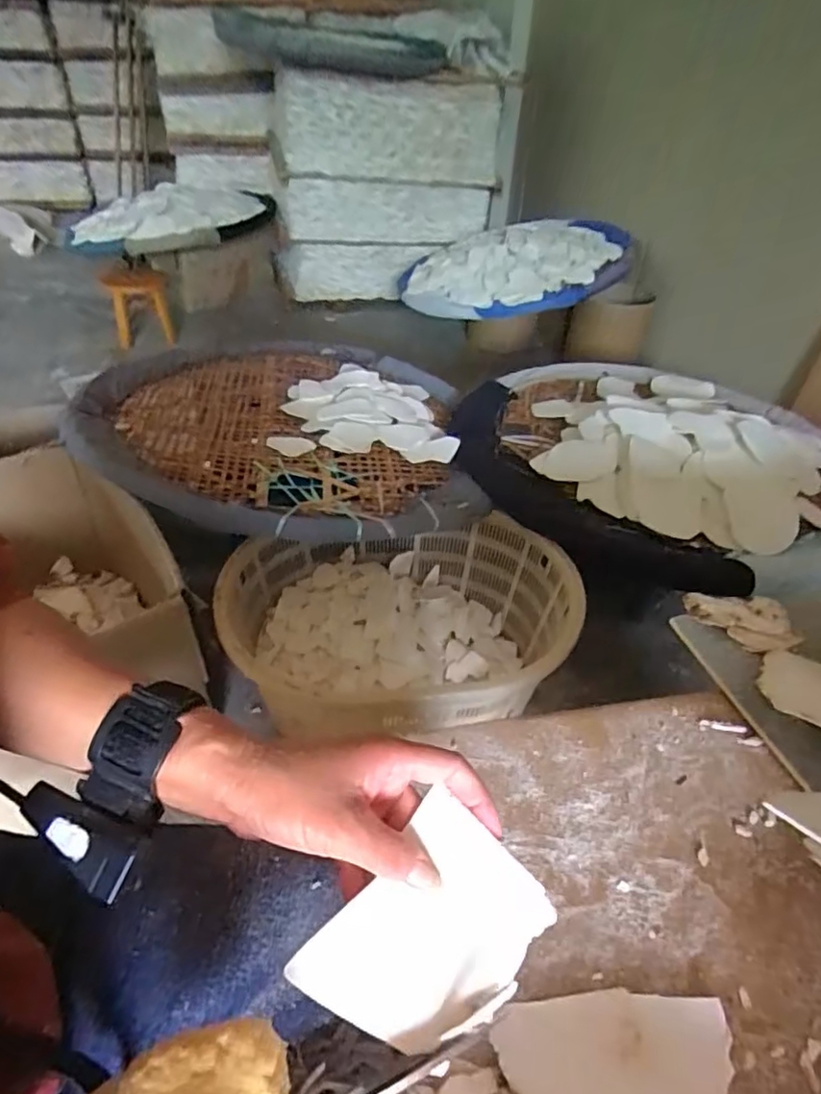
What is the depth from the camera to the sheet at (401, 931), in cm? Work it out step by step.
Edges: (504, 846), (355, 1028)
Real span across the view ≈ 11.1 cm
Span in pixels = √((504 - 355)² + (1028 - 846)²) = 235 px
Focal length ≈ 600 px
Distance from the camera = focal length × real span / span in pixels = 600 × 11.1 / 235 = 28.3 cm
